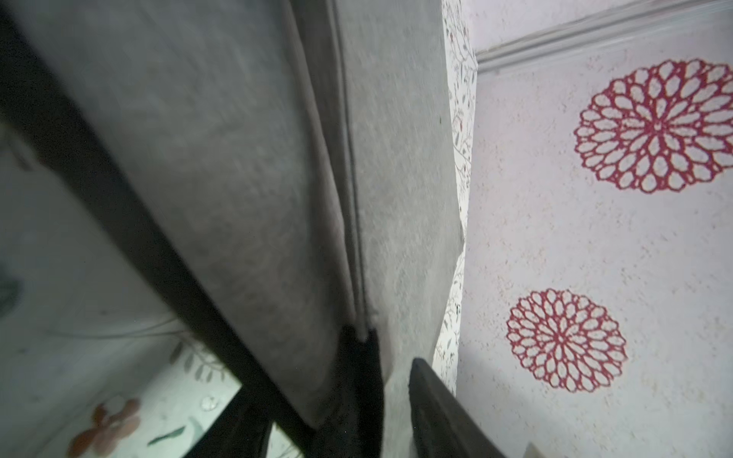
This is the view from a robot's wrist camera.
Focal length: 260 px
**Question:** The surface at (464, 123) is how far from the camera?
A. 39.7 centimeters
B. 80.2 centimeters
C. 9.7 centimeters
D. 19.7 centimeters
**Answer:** A

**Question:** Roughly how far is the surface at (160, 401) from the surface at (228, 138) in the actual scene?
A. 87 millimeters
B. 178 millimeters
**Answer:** A

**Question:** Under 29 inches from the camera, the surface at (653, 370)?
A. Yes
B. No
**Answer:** A

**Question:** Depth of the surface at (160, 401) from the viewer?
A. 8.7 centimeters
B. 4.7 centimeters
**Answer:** A

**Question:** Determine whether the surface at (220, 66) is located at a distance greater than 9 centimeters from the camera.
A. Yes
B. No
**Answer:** B

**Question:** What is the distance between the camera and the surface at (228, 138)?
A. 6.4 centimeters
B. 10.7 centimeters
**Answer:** A

